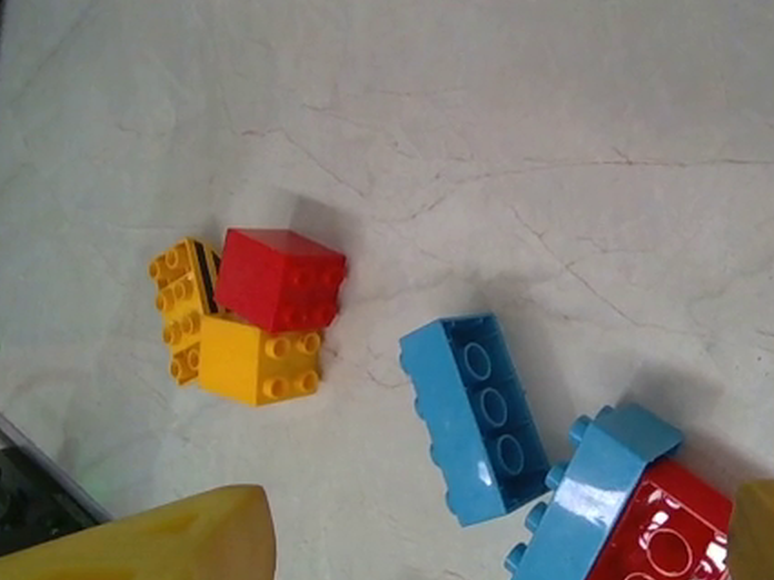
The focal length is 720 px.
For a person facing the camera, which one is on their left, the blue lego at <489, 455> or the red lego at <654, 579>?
the red lego
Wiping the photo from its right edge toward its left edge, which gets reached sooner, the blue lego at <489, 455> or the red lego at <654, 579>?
the red lego
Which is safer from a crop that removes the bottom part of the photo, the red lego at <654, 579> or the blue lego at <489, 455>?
the blue lego
